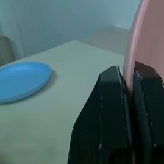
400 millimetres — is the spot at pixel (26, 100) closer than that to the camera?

No

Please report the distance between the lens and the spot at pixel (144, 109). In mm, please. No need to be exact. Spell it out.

Sixty-seven millimetres

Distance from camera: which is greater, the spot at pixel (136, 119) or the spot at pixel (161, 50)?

The spot at pixel (161, 50)

